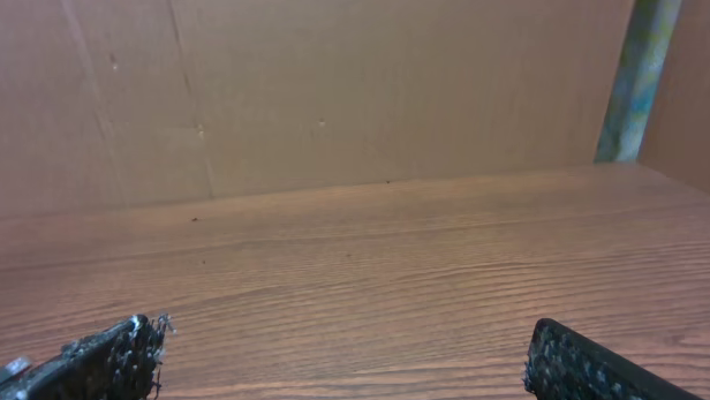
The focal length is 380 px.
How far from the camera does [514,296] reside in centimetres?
36.5

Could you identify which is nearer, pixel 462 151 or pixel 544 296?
pixel 544 296

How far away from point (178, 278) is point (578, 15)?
660 mm

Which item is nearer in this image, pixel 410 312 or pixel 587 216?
pixel 410 312

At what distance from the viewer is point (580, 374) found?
0.251ft

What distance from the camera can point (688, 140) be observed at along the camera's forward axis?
0.56 metres

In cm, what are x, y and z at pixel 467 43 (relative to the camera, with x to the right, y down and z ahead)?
(16.8, -23.4, 55.9)

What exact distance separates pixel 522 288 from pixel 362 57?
1.263ft

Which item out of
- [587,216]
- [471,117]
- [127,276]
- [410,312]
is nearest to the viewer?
[410,312]

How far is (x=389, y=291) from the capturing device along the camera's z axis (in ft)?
1.26

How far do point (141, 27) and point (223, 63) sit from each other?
118 millimetres

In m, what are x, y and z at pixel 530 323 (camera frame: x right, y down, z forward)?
(0.156, 0.110, 0.333)

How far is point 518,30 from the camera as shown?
0.56 meters

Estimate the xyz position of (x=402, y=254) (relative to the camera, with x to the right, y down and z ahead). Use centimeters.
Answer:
(5.6, 6.4, 44.3)

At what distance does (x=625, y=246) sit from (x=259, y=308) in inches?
16.22

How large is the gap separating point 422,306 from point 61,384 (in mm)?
329

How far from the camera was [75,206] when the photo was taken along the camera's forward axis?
61.5cm

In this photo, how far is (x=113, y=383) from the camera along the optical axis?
7.6cm

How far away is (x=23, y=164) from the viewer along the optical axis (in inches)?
22.81

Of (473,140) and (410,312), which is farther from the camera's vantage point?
(473,140)

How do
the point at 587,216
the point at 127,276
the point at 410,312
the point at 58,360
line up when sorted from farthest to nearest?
1. the point at 587,216
2. the point at 127,276
3. the point at 410,312
4. the point at 58,360

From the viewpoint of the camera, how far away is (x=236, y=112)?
1.885 ft

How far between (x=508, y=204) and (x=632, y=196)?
0.579ft
